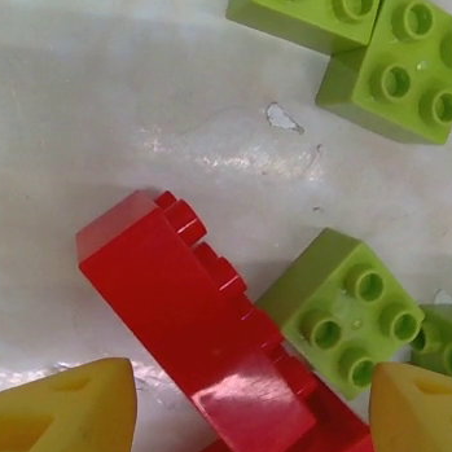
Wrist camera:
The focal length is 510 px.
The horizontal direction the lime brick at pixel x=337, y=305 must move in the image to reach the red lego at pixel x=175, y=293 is left.
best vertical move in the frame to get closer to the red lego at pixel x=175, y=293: up
